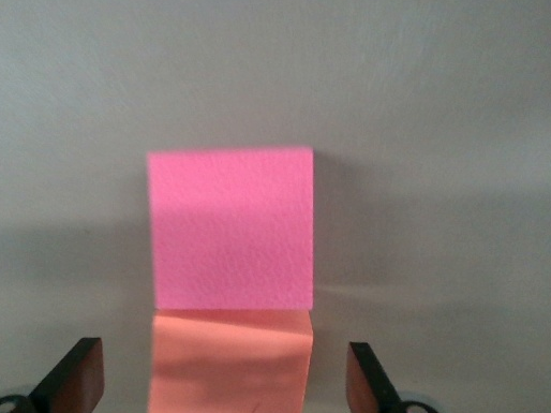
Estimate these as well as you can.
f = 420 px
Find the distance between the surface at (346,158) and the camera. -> 20.1cm.
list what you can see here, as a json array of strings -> ["pink square block", "orange block", "gripper fingers", "grey surface"]
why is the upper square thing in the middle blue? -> it isn't blue, it's pink
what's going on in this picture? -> a pink square block sits right above an orange one against a plain grey surface, with two dark gripper fingers at the bottom edges.
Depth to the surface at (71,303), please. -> I'd estimate 21.5cm.
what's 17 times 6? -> 102
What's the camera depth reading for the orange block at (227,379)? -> Somewhere near 15.5cm.
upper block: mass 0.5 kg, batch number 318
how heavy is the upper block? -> 0.5 kg
